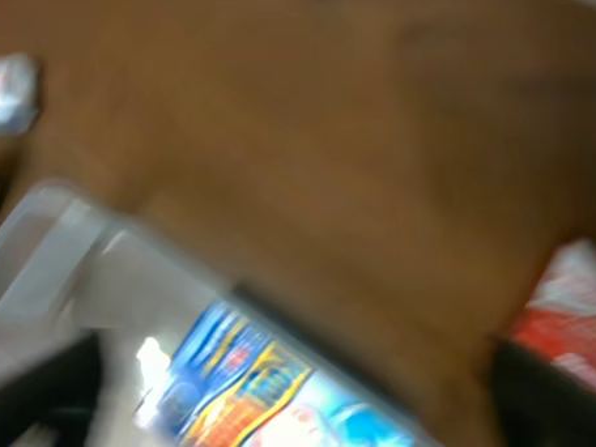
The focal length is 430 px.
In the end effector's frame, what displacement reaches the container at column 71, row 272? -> 186 millimetres to the left, 119 millimetres down and 221 millimetres forward.
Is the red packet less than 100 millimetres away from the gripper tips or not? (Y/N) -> N.
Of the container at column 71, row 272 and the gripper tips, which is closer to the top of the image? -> The container at column 71, row 272.
